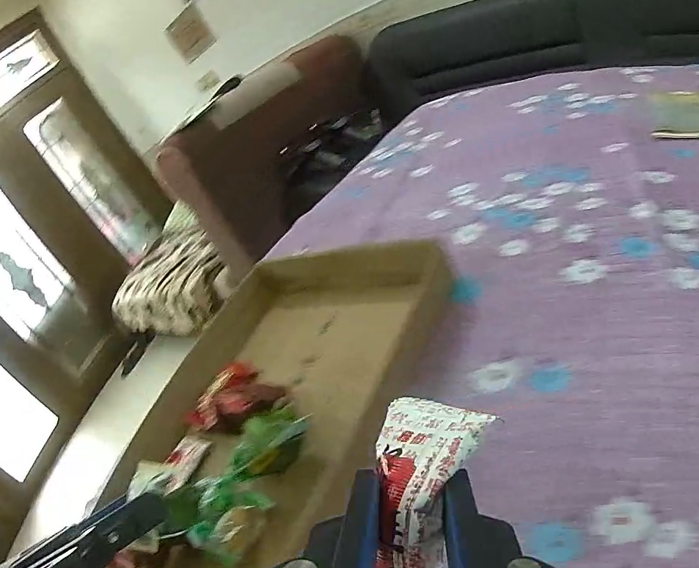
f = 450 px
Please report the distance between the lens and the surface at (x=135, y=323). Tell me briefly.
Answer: 8.1 feet or so.
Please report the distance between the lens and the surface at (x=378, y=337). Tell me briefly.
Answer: 1.0 feet or so.
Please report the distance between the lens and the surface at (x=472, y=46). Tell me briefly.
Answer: 4.4 feet or so.
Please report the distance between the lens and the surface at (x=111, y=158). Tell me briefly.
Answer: 9.6 feet or so.
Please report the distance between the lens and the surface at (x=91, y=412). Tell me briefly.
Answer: 8.5 feet or so.
